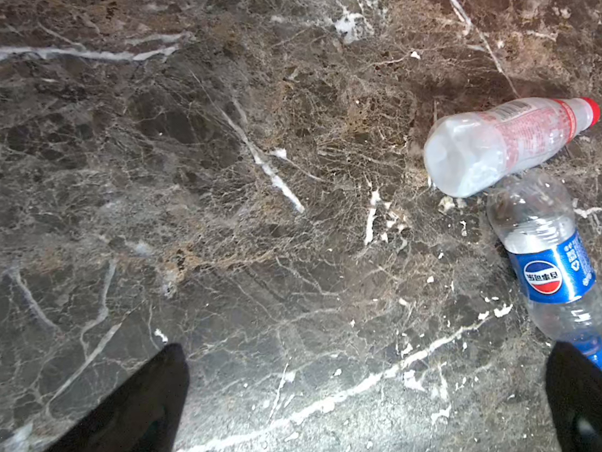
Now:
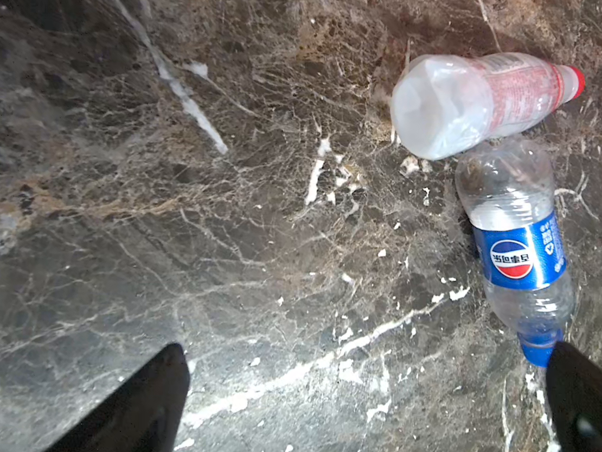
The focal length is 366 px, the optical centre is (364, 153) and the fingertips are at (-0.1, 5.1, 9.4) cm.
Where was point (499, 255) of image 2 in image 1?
[532, 274]
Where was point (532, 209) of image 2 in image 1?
[558, 231]
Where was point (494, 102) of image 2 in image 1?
[506, 144]
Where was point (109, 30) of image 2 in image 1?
[221, 136]
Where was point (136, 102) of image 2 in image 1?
[242, 183]
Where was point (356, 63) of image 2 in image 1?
[394, 128]
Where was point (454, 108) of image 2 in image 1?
[472, 155]
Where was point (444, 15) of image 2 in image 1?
[463, 75]
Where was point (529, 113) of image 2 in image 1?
[543, 147]
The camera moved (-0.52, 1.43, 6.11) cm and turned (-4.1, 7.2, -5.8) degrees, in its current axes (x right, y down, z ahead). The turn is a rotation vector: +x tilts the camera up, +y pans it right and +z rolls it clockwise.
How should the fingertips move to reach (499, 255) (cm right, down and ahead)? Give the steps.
Same point in image 1: (532, 274)
Lens distortion: small
With the camera's turn undone = (532, 274) rotated by (4.1, -7.2, 5.8) degrees = (466, 254)
Disparity in x = 466 - 499 = -33 px
Pixels from centre = 466 - 364 = 102 px
Depth = (focal length * move right - pixels from centre * move ahead) / disparity = (366 * (-0.52) - 102 * 6.11) / (-33) = (-190.32 - 623.22) / (-33) = -813.54 / (-33) = 24.7 cm
Right of the camera: about 9.1 cm
Down from the camera: about 6.4 cm
From the fingertips = (right, down, depth) - fingertips = (9.1, 6.4, 24.7) - (-0.1, 5.1, 9.4) = (9.2, 1.3, 15.3) cm
Would the fingertips close on that exact spot? no
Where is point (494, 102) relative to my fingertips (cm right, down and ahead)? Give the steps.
Same point in image 1: (506, 144)
Lens distortion: small
With the camera's turn undone = (506, 144) rotated by (4.1, -7.2, 5.8) degrees = (457, 130)
Disparity in x = 457 - 494 = -37 px
Pixels from centre = 457 - 364 = 93 px
Depth = (focal length * move right - pixels from centre * move ahead) / disparity = (366 * (-0.52) - 93 * 6.11) / (-37) = (-190.32 - 568.23) / (-37) = -758.55 / (-37) = 20.5 cm
Right of the camera: about 7.3 cm
Down from the camera: about -2.7 cm
From the fingertips = (right, down, depth) - fingertips = (7.3, -2.7, 20.5) - (-0.1, 5.1, 9.4) = (7.4, -7.8, 11.1) cm
Would the fingertips close on that exact spot? no
